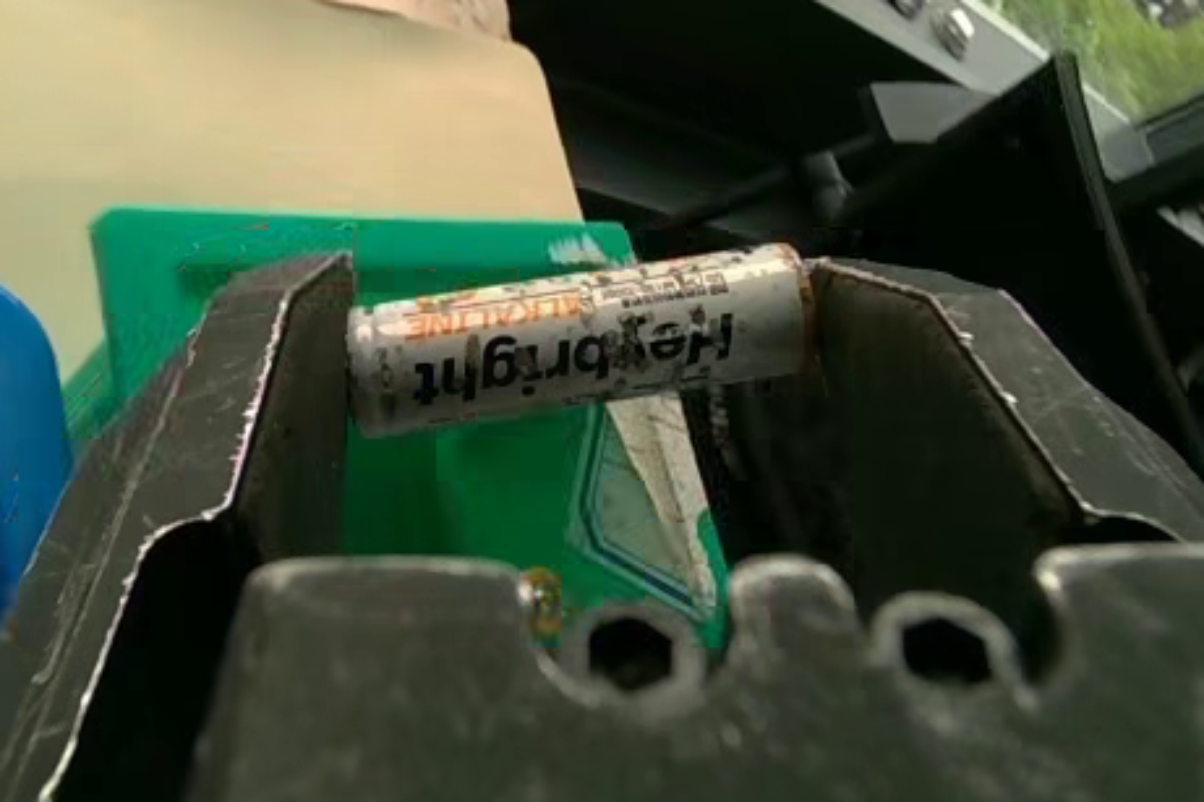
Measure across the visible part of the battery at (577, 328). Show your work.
True size ≈ 1.4 cm
Edges: (569, 274), (589, 400)
Size in the image = √((589 - 569)² + (400 - 274)²) = 128 px
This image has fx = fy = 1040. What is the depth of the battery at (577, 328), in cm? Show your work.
Depth = focal length × true size / size in the image = 1040 × 1.4 / 128 = 11.4 cm
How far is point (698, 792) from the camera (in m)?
0.05
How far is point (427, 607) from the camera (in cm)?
5.8
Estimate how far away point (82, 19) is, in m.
0.26
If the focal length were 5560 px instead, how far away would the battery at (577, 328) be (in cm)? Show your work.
Depth = focal length × true size / size in the image = 5560 × 1.4 / 128 = 60.8 cm
